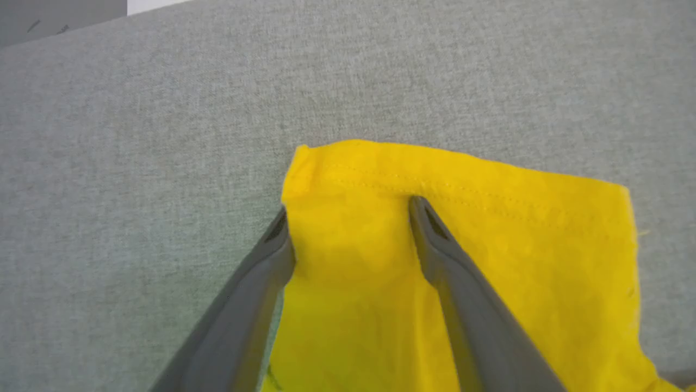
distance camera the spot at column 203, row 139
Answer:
11.5cm.
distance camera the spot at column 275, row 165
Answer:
11.3cm.
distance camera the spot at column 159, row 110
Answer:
11.8cm.
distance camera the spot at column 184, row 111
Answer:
11.8cm.
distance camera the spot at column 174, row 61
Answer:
12.1cm.
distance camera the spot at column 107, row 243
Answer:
10.7cm.
